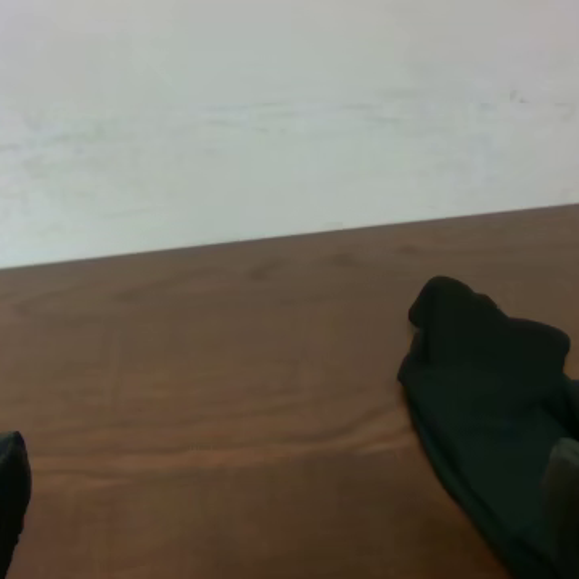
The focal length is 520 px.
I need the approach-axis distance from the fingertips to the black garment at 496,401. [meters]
Estimated 0.182 meters.
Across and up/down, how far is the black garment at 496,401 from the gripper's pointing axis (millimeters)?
It's 123 millimeters to the right and 118 millimeters down in the gripper's frame.
